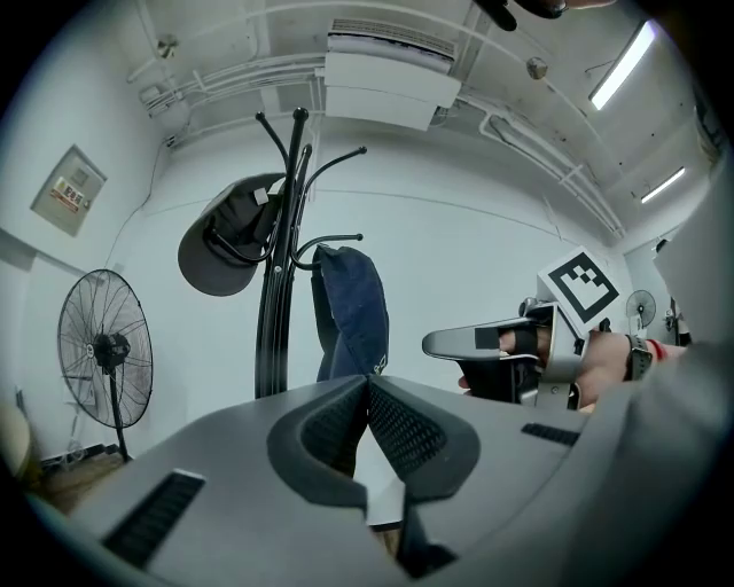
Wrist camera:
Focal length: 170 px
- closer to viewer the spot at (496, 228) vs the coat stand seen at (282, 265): coat stand seen at (282, 265)
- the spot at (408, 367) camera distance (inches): 32.8
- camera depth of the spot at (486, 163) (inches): 61.8
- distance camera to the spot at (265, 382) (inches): 9.1
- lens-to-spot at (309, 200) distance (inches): 39.6
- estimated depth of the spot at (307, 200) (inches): 39.9
